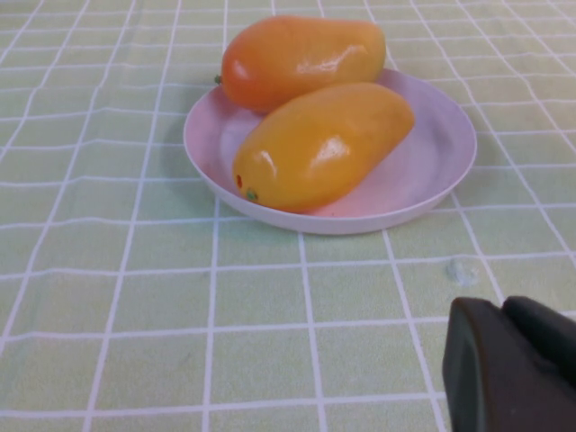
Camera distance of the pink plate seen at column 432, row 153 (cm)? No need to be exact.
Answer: ~37 cm.
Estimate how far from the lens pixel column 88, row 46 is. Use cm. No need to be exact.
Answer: ~50 cm.
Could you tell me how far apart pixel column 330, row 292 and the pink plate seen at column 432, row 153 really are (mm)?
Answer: ~142 mm.
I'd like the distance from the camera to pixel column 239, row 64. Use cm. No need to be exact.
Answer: ~37 cm.
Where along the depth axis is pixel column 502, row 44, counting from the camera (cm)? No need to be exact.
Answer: ~50 cm.
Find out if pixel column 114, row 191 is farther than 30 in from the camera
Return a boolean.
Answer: False
